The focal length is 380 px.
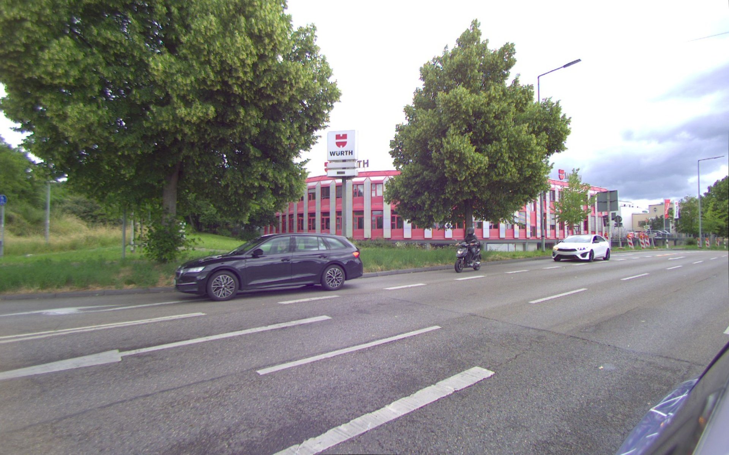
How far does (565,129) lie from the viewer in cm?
1838

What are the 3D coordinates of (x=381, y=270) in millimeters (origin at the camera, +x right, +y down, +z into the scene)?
(767, 1633, 13392)

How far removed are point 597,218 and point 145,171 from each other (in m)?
56.3

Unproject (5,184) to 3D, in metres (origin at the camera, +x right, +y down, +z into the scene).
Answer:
(-24.04, -2.54, 25.62)

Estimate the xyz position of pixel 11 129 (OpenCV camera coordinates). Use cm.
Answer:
(-1009, -262, 1092)

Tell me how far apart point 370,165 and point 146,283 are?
111 feet

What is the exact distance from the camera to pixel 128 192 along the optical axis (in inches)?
465

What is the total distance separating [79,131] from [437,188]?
14.5m

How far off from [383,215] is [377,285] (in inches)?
1183

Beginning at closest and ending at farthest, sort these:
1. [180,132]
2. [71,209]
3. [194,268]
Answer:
1. [194,268]
2. [180,132]
3. [71,209]

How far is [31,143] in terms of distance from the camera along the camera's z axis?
10408 mm

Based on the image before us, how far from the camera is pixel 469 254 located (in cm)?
1403

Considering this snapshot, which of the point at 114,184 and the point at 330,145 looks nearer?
the point at 114,184

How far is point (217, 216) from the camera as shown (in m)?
14.5

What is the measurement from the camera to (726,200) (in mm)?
55386

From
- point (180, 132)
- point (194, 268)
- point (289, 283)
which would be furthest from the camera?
point (180, 132)

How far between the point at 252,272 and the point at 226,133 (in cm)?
343

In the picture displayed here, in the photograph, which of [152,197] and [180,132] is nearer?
[180,132]

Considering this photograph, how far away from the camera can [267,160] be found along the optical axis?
39.2 feet

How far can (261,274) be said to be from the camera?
8.60 meters

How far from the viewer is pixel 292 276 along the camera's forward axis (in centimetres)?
895

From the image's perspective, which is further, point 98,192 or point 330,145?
point 330,145

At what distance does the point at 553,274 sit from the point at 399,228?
27.3m
